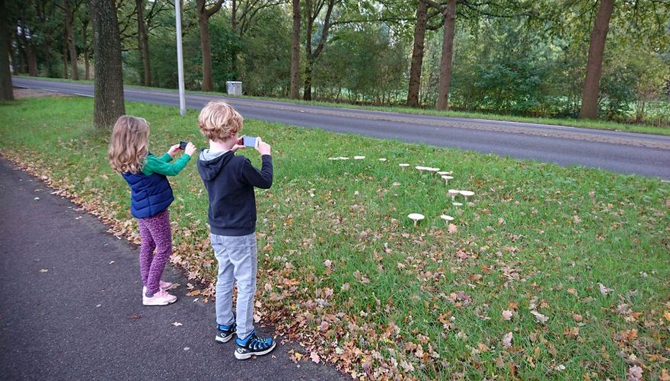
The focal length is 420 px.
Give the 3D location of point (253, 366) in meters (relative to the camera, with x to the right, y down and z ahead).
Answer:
(-0.61, 1.30, 3.08)

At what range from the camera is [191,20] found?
3675cm

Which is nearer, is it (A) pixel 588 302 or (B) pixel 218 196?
(B) pixel 218 196

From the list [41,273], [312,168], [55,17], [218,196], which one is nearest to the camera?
[218,196]

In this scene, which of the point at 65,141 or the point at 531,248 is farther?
the point at 65,141

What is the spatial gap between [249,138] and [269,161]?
0.23 metres

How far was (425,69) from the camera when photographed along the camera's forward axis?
2925 centimetres

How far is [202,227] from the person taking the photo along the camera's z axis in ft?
18.6

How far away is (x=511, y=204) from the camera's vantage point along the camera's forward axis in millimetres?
6246

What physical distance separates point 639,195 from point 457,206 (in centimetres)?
304

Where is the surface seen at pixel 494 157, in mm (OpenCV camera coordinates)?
(3451, -717, 9000)

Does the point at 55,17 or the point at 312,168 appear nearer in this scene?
the point at 312,168

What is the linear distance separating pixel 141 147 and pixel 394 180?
475 cm

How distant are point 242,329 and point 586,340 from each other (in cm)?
266

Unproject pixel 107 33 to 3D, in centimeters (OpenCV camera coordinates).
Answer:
(-601, -415, 1099)

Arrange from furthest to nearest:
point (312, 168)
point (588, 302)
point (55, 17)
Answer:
1. point (55, 17)
2. point (312, 168)
3. point (588, 302)

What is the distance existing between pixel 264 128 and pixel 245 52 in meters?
24.2

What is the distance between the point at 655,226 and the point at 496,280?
9.53 ft

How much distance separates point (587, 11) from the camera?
66.0 ft

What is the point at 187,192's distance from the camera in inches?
285

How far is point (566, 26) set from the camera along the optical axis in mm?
20922

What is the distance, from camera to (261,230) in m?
5.50

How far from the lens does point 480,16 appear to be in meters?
24.1
